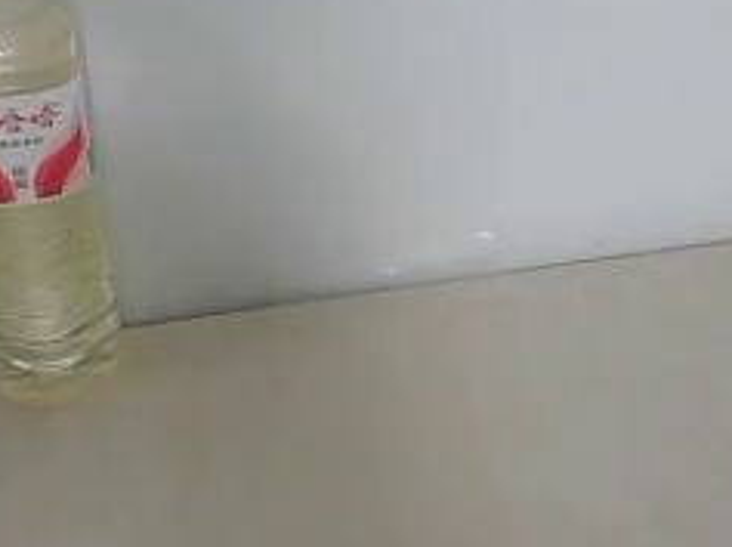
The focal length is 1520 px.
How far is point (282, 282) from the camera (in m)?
0.706
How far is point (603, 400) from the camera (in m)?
0.607
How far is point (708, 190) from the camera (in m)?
0.742
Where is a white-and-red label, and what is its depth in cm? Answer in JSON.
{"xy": [13, 149], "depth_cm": 56.7}
